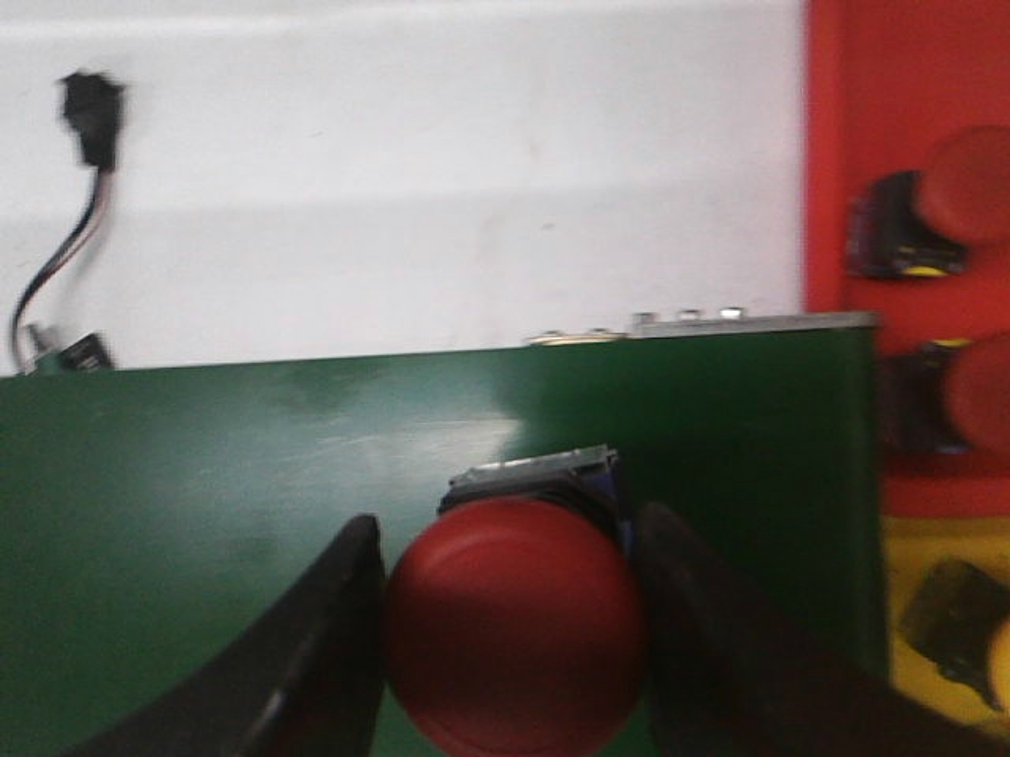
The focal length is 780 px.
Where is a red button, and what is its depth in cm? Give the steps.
Pixel: (515, 623)
Edge pixels: (383, 634), (637, 594)
Apparent size = sqrt((637 - 383)**2 + (634 - 594)**2) = 257 px
Actual size ~ 3.3 cm
Depth = focal length * actual size / apparent size = 780 * 3.3 / 257 = 10.0 cm
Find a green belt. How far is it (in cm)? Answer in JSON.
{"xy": [239, 472], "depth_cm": 25.5}
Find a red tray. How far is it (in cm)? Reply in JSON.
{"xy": [900, 93], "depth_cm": 31.5}
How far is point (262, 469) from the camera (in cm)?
25.4
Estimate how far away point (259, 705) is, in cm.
6.8
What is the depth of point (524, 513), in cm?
10.2
